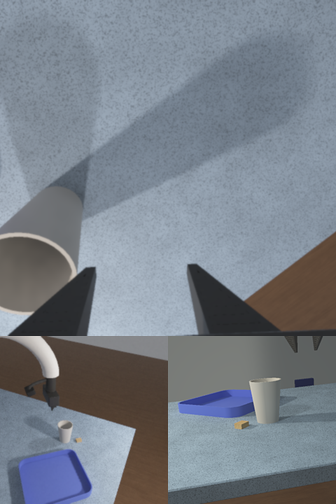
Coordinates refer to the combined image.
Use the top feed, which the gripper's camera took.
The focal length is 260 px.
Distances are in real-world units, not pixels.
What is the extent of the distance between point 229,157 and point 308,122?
0.09 meters

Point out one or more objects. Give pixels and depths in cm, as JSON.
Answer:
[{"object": "cup", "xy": [29, 261], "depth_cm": 22.8}]

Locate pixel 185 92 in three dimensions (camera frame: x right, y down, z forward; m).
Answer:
(0.016, -0.073, 0.250)

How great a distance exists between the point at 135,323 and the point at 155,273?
8.6 centimetres

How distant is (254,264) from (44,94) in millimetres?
315

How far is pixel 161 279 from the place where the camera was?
12.87 inches

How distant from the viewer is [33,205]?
212 millimetres

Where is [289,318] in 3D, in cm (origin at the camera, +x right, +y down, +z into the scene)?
(74.3, 92.9, 164.2)

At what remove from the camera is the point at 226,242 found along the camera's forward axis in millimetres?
321

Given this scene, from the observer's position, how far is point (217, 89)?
254 mm

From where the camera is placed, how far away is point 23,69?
0.723ft

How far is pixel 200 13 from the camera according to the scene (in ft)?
0.75

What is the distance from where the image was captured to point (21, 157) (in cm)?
24.7

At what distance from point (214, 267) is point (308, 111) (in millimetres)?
211

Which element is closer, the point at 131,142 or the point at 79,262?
the point at 131,142

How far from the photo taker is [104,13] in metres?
0.22

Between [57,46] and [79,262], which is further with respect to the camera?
[79,262]
